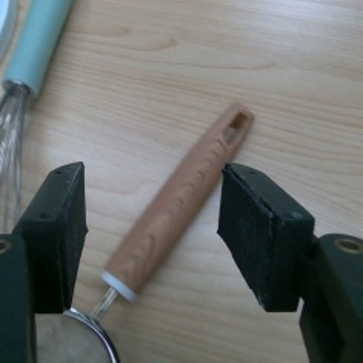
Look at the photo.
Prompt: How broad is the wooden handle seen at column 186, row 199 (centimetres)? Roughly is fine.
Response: 2 cm.

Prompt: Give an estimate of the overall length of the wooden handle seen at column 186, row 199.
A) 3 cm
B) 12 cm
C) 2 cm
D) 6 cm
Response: B)

